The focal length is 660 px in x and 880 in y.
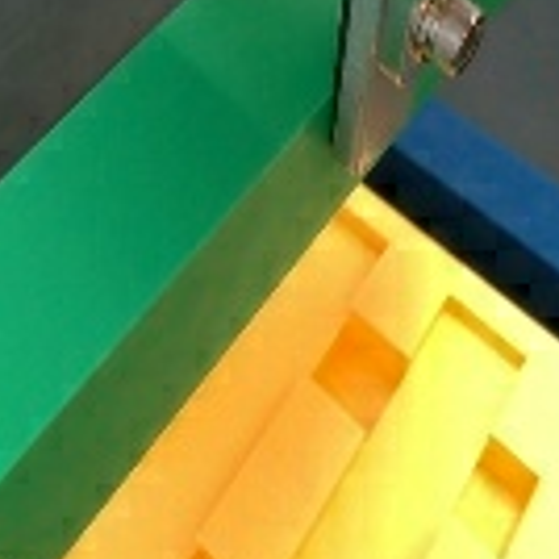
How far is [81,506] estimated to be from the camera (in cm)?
13.4

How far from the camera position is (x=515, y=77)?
0.43m

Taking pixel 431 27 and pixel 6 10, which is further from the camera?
pixel 6 10

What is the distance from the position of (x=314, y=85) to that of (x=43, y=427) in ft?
0.25

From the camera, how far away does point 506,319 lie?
30.2 centimetres

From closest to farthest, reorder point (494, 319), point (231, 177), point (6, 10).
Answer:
1. point (231, 177)
2. point (494, 319)
3. point (6, 10)

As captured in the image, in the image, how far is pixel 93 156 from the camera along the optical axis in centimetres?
13.3

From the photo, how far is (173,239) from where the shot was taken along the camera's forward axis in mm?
127

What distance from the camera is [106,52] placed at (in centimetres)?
39.7

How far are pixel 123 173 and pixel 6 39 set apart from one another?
278 millimetres

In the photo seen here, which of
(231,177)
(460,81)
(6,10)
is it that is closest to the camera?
(231,177)

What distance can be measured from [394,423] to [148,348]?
18.6 cm

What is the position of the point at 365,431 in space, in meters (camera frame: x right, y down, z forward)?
(0.036, 0.047, 0.283)

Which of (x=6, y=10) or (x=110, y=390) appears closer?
(x=110, y=390)

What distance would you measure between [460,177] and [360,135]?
9.07 inches

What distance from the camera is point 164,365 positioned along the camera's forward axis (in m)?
0.14

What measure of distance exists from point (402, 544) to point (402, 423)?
39mm

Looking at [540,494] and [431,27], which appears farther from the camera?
[540,494]

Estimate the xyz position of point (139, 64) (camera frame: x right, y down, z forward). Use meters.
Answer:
(-0.031, -0.036, 0.142)

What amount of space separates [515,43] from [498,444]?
0.816ft

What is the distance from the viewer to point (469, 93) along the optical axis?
42.9 cm

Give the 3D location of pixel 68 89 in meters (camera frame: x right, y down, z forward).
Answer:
(-0.128, -0.086, 0.385)

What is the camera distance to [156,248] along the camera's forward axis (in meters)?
0.13
